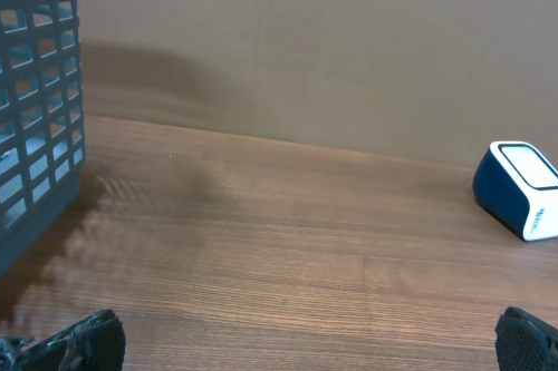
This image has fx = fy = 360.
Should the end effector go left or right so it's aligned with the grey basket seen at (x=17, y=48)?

left

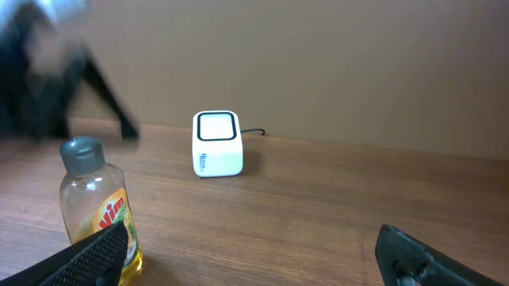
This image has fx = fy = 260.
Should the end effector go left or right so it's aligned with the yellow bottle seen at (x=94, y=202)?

left

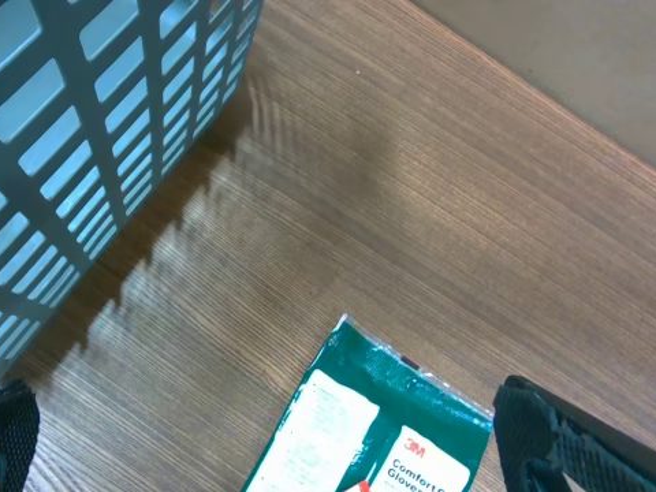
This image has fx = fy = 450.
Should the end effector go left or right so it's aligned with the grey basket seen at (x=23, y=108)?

left

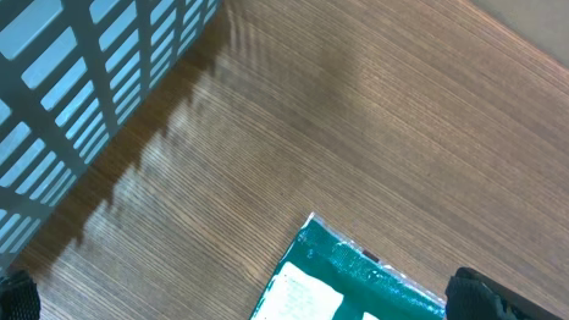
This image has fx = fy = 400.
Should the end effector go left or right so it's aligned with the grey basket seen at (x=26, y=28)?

left

